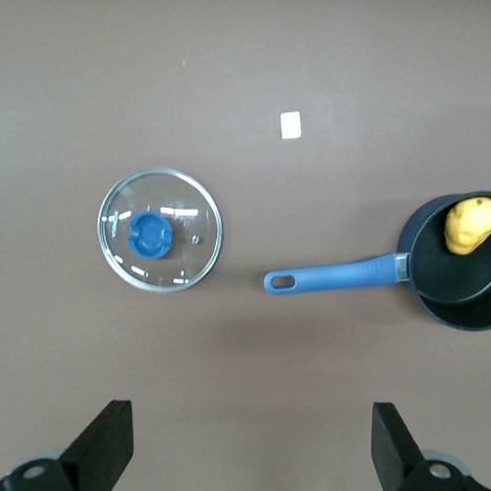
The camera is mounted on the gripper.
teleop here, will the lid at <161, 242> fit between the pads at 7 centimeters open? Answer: no
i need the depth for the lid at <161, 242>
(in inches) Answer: 20.3 inches
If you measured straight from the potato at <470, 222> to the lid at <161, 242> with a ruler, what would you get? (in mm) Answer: 373 millimeters
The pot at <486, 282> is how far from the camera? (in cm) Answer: 56.3 centimeters
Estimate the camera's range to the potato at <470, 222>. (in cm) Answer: 46.1 centimeters
